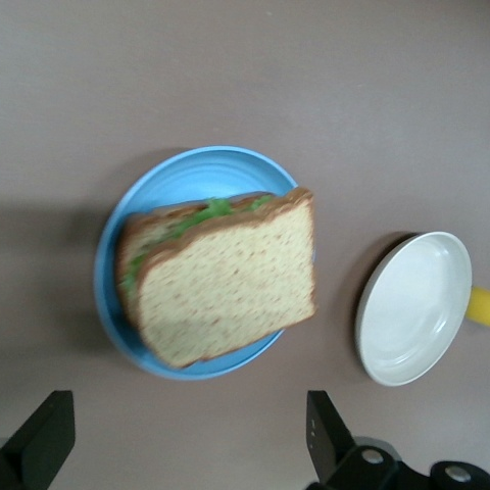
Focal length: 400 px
The sandwich at column 230, row 282 is the target. How far do I shift sideways and vertically to align?
Answer:
Translate 1.9 centimeters right and 3.2 centimeters up.
How far is the blue plate at column 192, row 173 from the end effector fingertips?
Answer:
The fingertips are 19.5 centimeters from the blue plate at column 192, row 173.
Give me the depth of the sandwich at column 230, row 282.
Answer:
Maybe 26.4 centimeters.
